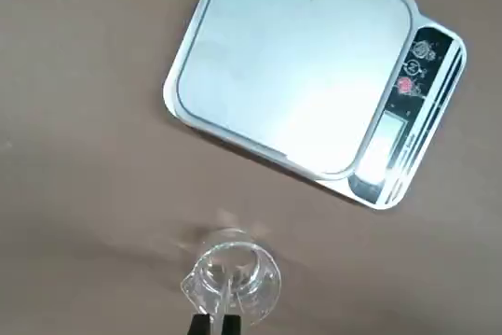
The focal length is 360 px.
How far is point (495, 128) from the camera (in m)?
0.31
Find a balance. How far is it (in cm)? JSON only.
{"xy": [310, 82], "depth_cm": 25.5}
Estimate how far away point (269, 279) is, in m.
0.27
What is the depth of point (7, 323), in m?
0.29
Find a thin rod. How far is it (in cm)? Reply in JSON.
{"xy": [228, 288], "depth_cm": 25.0}
